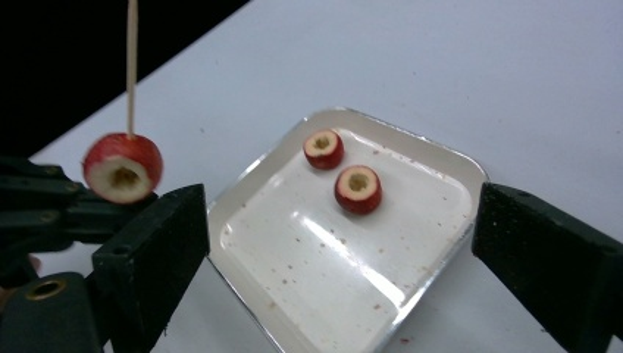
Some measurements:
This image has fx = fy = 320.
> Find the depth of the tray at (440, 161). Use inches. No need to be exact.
8 in
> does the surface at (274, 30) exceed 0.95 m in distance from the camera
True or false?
False
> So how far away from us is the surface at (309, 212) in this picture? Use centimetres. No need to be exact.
22 cm
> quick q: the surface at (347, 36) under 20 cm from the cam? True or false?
False
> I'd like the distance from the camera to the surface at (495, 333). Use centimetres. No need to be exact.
15 cm
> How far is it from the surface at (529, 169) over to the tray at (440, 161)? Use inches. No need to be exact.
2 in
